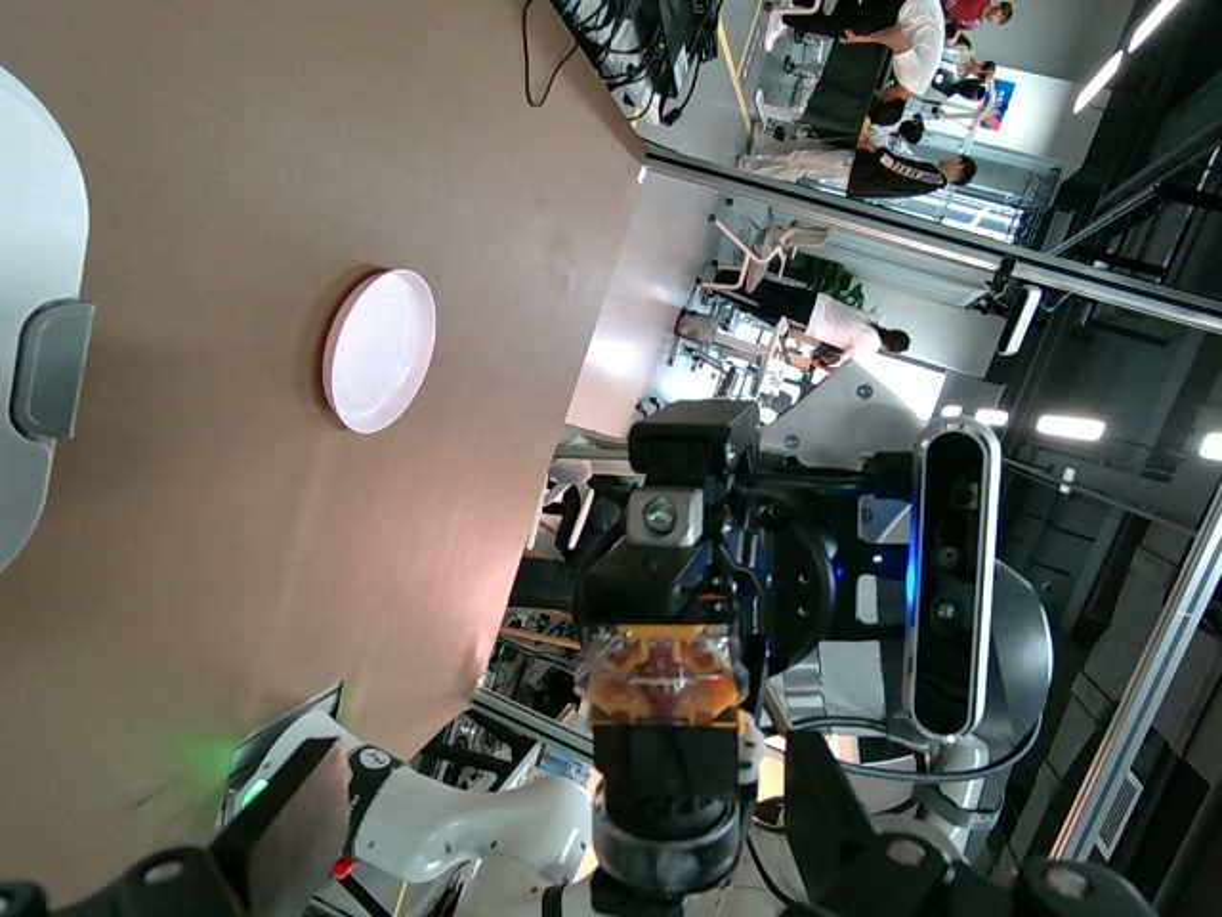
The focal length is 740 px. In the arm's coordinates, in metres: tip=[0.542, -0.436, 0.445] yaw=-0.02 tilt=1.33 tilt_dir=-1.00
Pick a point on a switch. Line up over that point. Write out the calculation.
Switch: pixel (659, 717)
Where the gripper would land: (570, 746)
Offset right in the picture ≈ 0.012 m
Offset up in the picture ≈ 0.008 m
Picture right, in the arm's axes = (cos(yaw), sin(yaw)) = (cos(-0.02), sin(-0.02)) = (1.000, -0.020)
Picture up, in the arm's axes = (-sin(yaw), cos(yaw)) = (0.020, 1.000)
Move = offset right * picture right + offset up * picture up = 0.012 * (1.000, -0.020) + 0.008 * (0.020, 1.000) = (0.012, 0.008) m
Goal = tip + move = (0.542, -0.436) + (0.012, 0.008) = (0.554, -0.428) m
Length of the move = sqrt(0.012^2 + 0.008^2) = 0.014 m
Lined up to begin with (within 0.02 m)? 0.014 < 0.02, so yes
